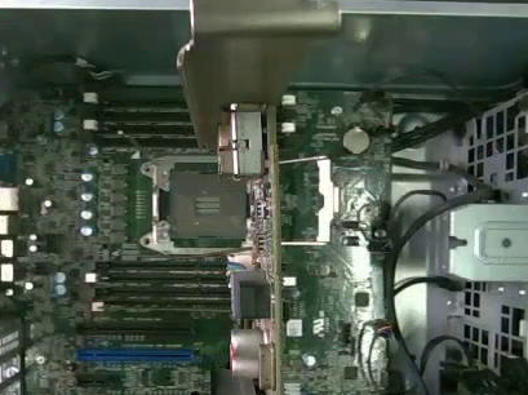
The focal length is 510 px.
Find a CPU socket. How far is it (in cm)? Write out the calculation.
Pixel: (195, 199)
Opposite edges: (194, 253), (196, 156)
Apparent size = √((196 - 194)² + (253 - 156)²) = 97 px
Actual size ≈ 7.4 cm
Depth = focal length × actual size / apparent size = 510 × 7.4 / 97 = 38.9 cm
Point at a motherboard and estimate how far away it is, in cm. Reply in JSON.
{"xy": [118, 232], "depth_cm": 38.9}
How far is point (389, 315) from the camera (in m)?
0.390
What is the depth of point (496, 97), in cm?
38.2
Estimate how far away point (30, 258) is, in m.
0.390
